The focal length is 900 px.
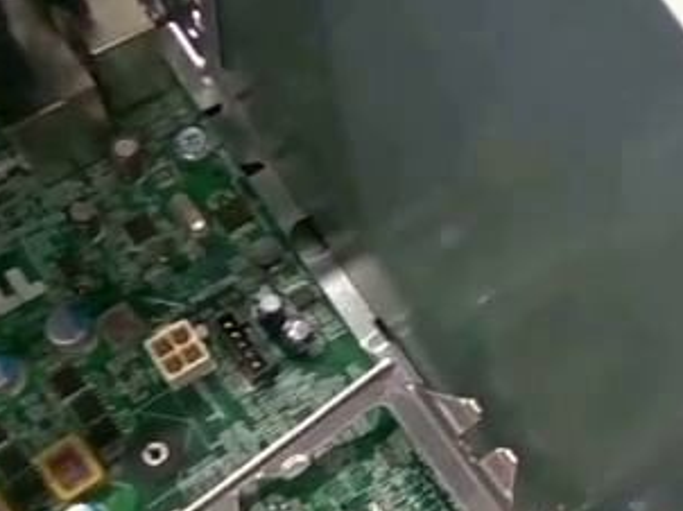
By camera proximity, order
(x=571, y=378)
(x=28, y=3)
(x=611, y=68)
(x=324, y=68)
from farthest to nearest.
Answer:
(x=28, y=3), (x=324, y=68), (x=571, y=378), (x=611, y=68)

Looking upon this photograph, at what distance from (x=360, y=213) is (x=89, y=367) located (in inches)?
2.68

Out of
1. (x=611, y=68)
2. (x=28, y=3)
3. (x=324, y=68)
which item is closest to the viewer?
(x=611, y=68)

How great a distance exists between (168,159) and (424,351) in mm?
74

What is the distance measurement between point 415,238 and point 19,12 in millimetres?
90

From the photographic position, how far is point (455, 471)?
175mm

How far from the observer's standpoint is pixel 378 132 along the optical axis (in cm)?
14.6

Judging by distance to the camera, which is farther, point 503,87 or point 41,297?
point 41,297

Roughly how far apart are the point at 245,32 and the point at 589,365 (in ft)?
0.332

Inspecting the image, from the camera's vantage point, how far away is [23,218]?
0.208 metres

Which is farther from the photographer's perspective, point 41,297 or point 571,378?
point 41,297

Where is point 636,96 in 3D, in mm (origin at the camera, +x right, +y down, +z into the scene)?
(27, -15, 80)

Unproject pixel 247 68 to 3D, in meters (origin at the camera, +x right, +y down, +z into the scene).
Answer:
(-0.019, -0.039, 0.197)

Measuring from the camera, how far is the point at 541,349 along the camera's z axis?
0.437 ft

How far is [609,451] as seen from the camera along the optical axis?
13.0 centimetres

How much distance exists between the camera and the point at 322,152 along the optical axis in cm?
18.1

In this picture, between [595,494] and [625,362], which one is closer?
[625,362]

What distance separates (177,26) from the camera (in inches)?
9.02

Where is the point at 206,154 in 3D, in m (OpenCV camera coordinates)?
(-0.030, -0.023, 0.216)

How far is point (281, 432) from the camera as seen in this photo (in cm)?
19.7

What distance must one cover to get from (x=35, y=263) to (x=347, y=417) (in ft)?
0.246

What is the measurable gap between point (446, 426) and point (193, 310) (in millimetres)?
64

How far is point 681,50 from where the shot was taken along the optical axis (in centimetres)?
7.2
